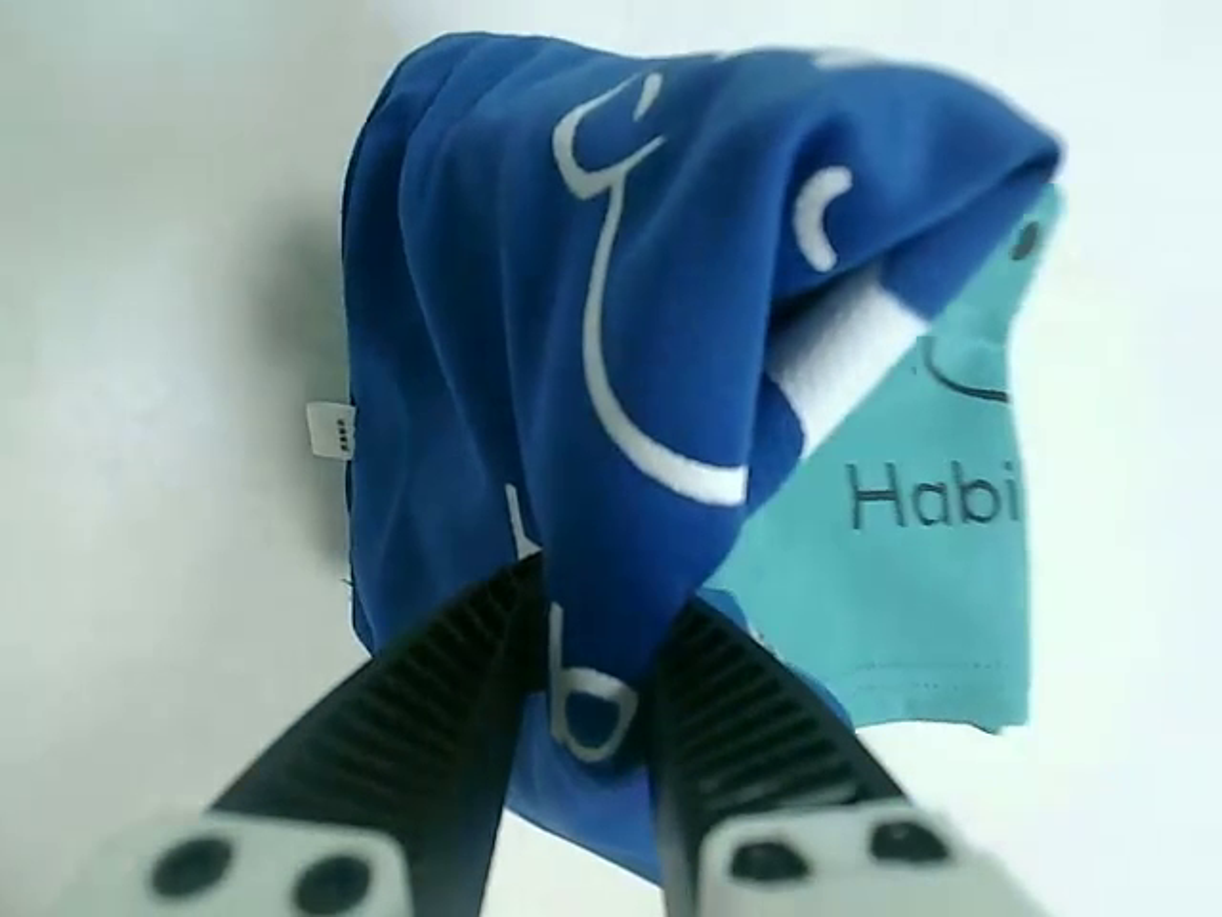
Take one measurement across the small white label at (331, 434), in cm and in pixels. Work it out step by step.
True size ≈ 1.6 cm
Opposite edges: (331, 404), (331, 457)
Size in pixels = 457 - 404 = 53 px
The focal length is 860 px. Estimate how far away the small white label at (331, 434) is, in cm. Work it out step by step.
Distance = focal length × true size / size in pixels = 860 × 1.6 / 53 = 26.0 cm
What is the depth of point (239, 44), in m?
0.241
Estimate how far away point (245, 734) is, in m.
0.257
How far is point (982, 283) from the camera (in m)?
0.235
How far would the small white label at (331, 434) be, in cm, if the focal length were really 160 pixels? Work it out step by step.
Distance = focal length × true size / size in pixels = 160 × 1.6 / 53 = 4.8 cm
